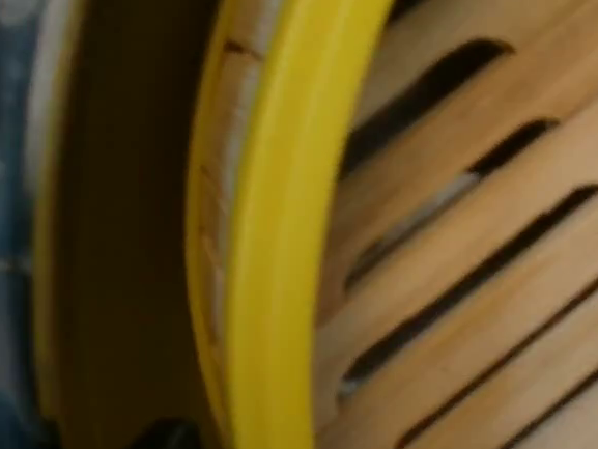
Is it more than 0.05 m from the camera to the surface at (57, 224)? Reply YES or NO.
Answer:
YES
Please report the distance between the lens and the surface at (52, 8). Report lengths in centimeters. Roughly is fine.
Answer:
9 cm
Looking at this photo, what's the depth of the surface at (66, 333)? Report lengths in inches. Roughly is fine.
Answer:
4 in
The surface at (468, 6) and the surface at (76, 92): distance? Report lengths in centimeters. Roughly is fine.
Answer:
6 cm
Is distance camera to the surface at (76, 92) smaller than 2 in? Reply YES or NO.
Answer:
NO
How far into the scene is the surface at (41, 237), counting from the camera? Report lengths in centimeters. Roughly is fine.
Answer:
10 cm
